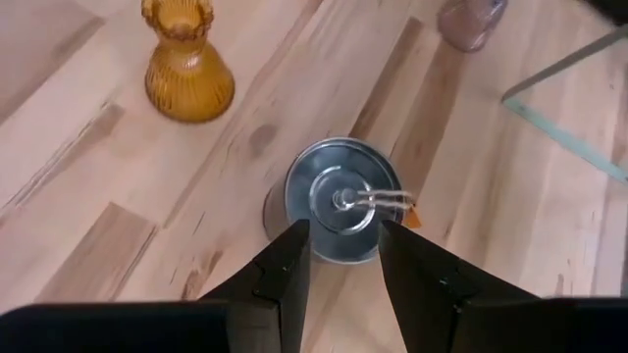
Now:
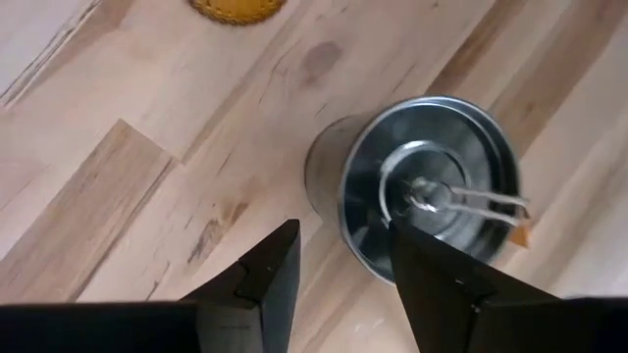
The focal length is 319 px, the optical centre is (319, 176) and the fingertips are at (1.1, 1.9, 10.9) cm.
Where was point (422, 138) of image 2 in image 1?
[333, 165]
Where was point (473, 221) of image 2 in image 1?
[378, 211]
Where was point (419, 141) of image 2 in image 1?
[332, 167]
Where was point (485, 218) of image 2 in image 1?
[384, 207]
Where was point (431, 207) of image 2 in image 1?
[347, 207]
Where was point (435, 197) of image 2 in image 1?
[348, 200]
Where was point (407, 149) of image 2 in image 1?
[325, 173]
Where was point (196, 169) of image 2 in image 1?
[176, 231]
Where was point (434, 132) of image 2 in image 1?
[341, 160]
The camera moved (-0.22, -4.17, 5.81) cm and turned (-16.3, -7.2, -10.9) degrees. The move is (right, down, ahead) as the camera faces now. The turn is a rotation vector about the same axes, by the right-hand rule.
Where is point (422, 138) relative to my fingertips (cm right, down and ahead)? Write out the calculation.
Same point in image 1: (333, 165)
Lens distortion: small
Corrected for the turn = (333, 165) rotated by (16.3, 7.2, 10.9) degrees = (386, 77)
Disparity in y = 77 − 138 = -61 px
Pixels from centre = 77 − 176 = -99 px
Depth = (focal length × move down − pixels from centre × move ahead) ÷ disparity = (319 × (-4.17) − (-99) × 5.81) ÷ (-61) = (-1330.23 − (-575.19)) ÷ (-61) = -755.04 ÷ (-61) = 12.4 cm
Right of the camera = (x − centre x) × depth ÷ focal length = (422 − 319) × 12.4 ÷ 319 = 4.0 cm
Down from the camera = (y − centre y) × depth ÷ focal length = (138 − 176) × 12.4 ÷ 319 = -1.5 cm
From the fingertips = (right, down, depth) − fingertips = (4.0, -1.5, 12.4) − (1.1, 1.9, 10.9) = (2.9, -3.4, 1.5) cm
Between the fingers? no
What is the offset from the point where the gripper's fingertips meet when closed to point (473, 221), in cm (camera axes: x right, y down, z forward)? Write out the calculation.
Same point in image 1: (378, 211)
Lens distortion: small
Corrected for the turn = (378, 211) rotated by (16.3, 7.2, 10.9) degrees = (422, 135)
Disparity in y = 135 − 221 = -86 px
Pixels from centre = 135 − 176 = -41 px
Depth = (focal length × move down − pixels from centre × move ahead) ÷ disparity = (319 × (-4.17) − (-41) × 5.81) ÷ (-86) = (-1330.23 − (-238.21)) ÷ (-86) = -1092.02 ÷ (-86) = 12.7 cm
Right of the camera = (x − centre x) × depth ÷ focal length = (473 − 319) × 12.7 ÷ 319 = 6.1 cm
Down from the camera = (y − centre y) × depth ÷ focal length = (221 − 176) × 12.7 ÷ 319 = 1.8 cm
From the fingertips = (right, down, depth) − fingertips = (6.1, 1.8, 12.7) − (1.1, 1.9, 10.9) = (5.0, -0.1, 1.8) cm
Between the fingers? no
